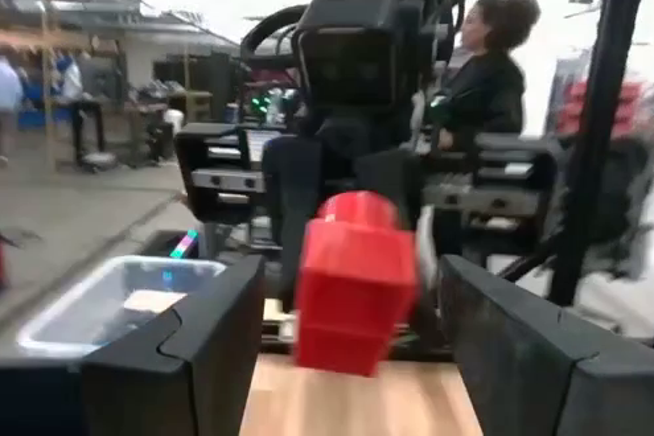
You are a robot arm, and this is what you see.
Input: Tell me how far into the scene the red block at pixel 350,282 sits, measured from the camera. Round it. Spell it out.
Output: Four inches
